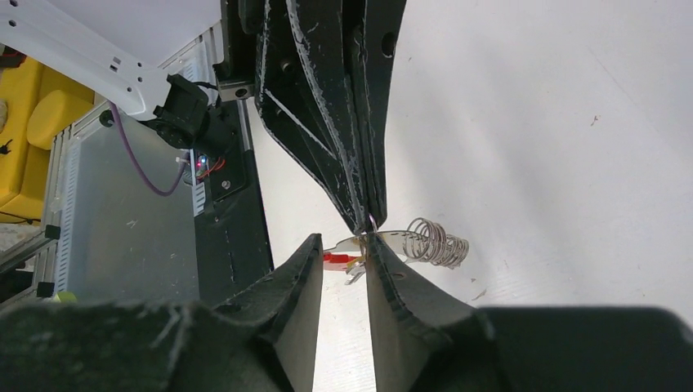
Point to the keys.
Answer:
(429, 242)

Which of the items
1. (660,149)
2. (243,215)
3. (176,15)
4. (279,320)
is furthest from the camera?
(176,15)

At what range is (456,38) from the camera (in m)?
0.46

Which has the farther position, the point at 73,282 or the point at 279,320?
the point at 73,282

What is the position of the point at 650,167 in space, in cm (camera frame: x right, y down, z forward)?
(28.4, -3.0, 32.7)

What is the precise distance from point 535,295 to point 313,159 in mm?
273

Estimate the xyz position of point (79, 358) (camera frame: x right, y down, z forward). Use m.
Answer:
(-0.023, 0.014, 0.030)

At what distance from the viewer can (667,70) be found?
0.35 m

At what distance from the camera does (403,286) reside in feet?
0.29

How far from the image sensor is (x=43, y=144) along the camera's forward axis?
1940mm

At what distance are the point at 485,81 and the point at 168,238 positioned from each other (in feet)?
1.75

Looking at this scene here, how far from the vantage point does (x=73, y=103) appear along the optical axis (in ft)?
6.53

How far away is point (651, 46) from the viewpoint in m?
0.36

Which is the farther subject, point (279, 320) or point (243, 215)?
point (243, 215)

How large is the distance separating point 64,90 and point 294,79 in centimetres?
254.3

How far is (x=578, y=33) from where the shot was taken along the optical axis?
1.299 ft

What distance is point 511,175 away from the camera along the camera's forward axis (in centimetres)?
37.9

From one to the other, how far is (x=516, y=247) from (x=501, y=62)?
8.92 inches
